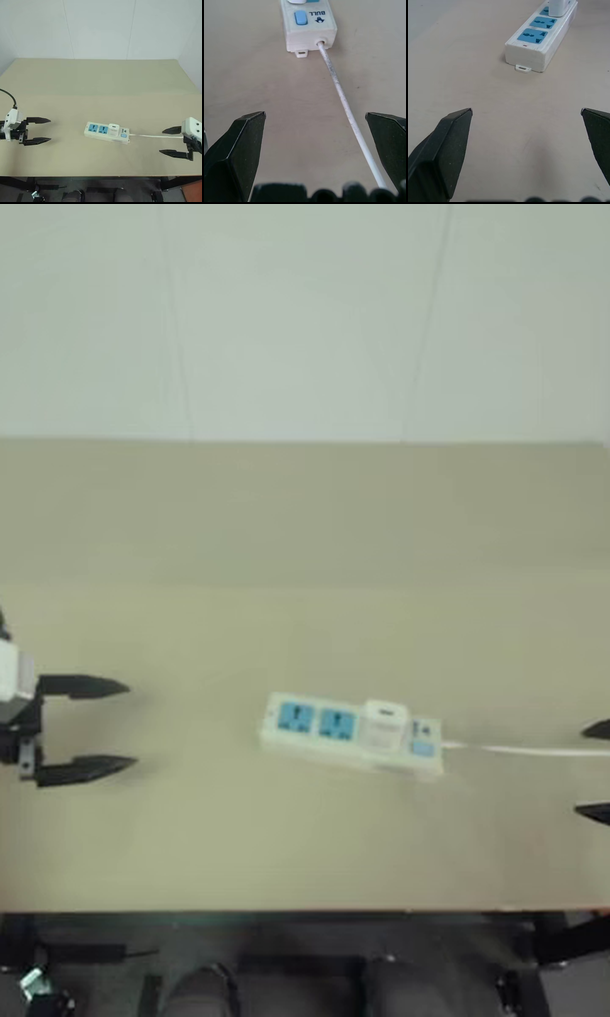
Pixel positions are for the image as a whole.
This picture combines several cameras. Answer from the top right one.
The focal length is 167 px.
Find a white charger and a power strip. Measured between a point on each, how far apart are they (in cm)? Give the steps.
White charger: at (559, 6), depth ≈ 23.2 cm
Power strip: at (540, 37), depth ≈ 21.4 cm
Difference in the image plane ≈ 5.9 cm
Depth difference = 23.2 - 21.4 = 1.8 cm
Distance = √(difference in the image plane² + depth difference²) = √(5.9² + 1.8²) = 6.2 cm
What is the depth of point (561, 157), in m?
0.14
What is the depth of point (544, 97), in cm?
19.5
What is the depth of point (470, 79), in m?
0.22
